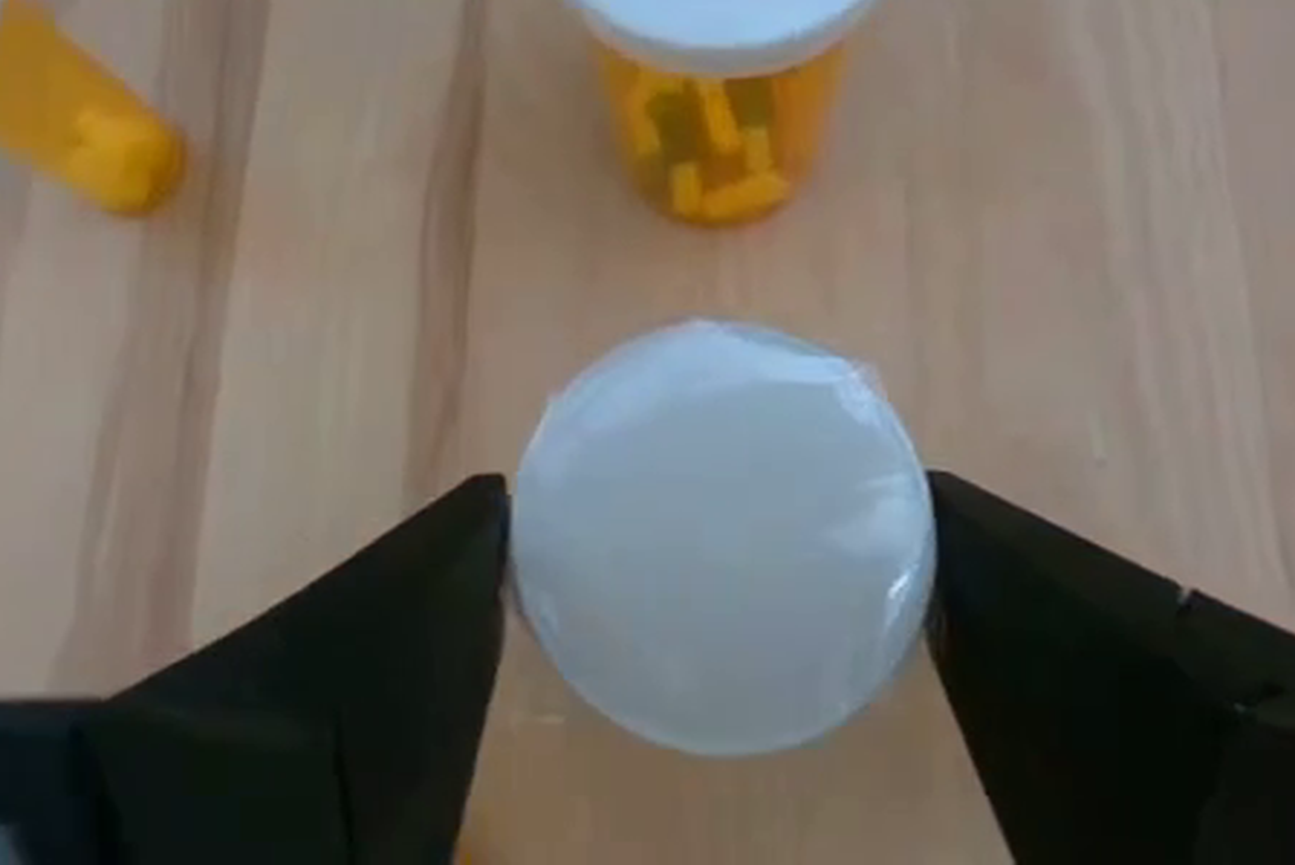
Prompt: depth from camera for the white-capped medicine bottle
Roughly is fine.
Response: 4 inches

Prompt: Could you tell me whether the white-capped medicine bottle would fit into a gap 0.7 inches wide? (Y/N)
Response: N

